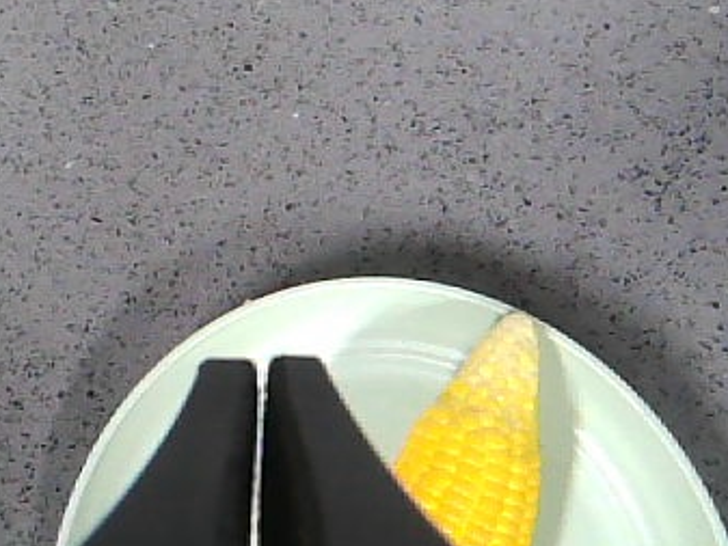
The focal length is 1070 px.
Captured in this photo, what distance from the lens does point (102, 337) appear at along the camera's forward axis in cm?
36.3

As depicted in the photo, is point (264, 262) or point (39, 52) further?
point (39, 52)

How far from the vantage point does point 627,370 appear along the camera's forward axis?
1.120ft

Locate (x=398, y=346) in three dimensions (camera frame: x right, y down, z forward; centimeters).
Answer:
(1.1, 2.3, 34.1)

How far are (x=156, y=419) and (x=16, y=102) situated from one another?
13.5 centimetres

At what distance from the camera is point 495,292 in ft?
1.149

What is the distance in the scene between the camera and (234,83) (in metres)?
0.376

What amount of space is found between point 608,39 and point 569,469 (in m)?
0.142

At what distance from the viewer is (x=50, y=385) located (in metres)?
0.362

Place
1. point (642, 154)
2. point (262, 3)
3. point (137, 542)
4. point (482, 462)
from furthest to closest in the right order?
1. point (262, 3)
2. point (642, 154)
3. point (482, 462)
4. point (137, 542)

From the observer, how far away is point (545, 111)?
361 millimetres

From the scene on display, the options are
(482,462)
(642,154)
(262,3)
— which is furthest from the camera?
(262,3)

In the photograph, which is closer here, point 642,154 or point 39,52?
point 642,154

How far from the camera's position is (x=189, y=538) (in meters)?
0.081

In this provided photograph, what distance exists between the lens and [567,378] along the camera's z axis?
0.324m

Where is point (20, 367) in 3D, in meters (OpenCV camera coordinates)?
(-0.119, 0.033, 0.365)

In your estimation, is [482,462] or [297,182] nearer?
[482,462]

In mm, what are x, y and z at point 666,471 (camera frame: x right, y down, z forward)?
(84, 55, 317)

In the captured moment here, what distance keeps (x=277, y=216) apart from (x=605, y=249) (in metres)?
0.107

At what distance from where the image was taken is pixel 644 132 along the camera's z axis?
1.167 feet

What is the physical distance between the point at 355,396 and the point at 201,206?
0.281 feet

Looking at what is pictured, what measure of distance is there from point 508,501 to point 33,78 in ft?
0.746

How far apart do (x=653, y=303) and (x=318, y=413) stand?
260 mm
